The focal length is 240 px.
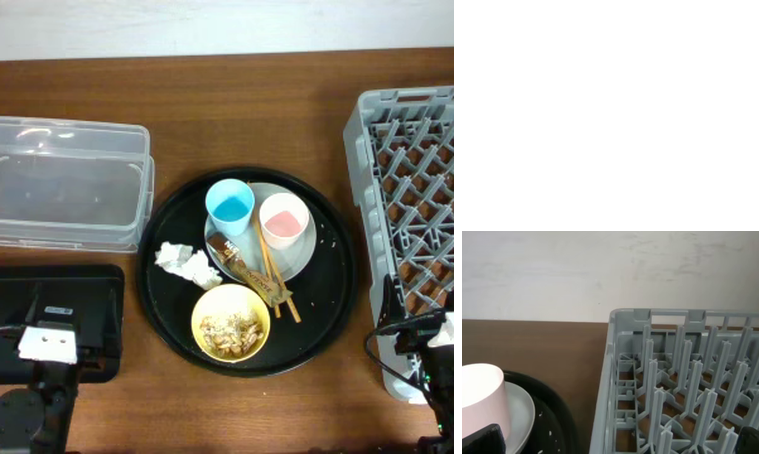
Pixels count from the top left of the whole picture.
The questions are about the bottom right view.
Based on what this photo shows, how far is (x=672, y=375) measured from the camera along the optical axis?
0.403 m

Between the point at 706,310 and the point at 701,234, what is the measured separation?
218 mm

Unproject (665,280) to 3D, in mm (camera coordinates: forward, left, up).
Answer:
(577, -132, 149)

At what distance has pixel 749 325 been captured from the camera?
40.9 centimetres

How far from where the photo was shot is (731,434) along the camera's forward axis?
0.610ft

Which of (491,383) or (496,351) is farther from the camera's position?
(496,351)

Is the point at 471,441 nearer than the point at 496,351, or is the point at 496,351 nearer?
the point at 471,441

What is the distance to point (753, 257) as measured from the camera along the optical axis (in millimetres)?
538

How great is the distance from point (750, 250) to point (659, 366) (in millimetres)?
354

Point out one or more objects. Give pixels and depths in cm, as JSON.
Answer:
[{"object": "rack wall", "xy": [626, 387], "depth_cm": 36.7}]

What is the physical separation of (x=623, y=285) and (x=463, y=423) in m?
0.452

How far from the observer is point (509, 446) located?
0.281 meters

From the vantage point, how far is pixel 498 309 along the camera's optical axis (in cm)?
64.1

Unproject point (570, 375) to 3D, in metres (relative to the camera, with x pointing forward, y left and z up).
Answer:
(0.426, 0.070, -0.059)

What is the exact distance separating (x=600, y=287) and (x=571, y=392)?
303 millimetres

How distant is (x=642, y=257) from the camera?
0.559 metres

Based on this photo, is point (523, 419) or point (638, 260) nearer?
point (523, 419)

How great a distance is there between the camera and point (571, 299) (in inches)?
24.16
